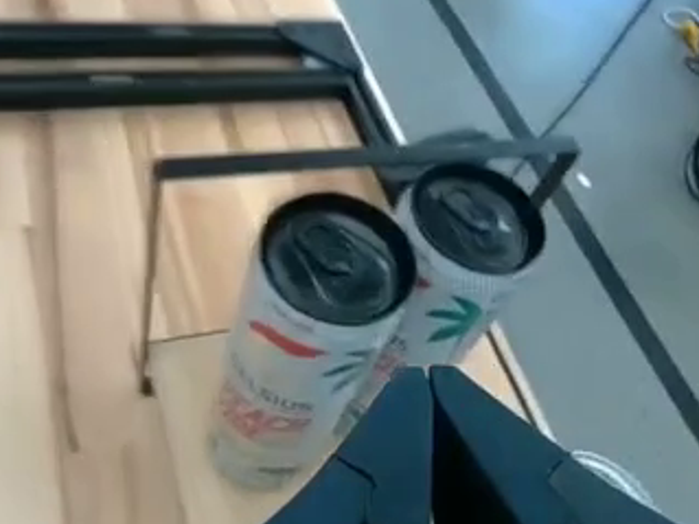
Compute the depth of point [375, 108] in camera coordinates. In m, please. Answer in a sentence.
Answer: The camera is separated from point [375, 108] by 0.579 m.
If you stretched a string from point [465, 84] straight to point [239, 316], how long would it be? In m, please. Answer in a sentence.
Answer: distance from point [465, 84] to point [239, 316] is roughly 1.950 m
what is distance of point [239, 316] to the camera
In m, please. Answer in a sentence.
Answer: The camera depth at point [239, 316] is 0.257 m.
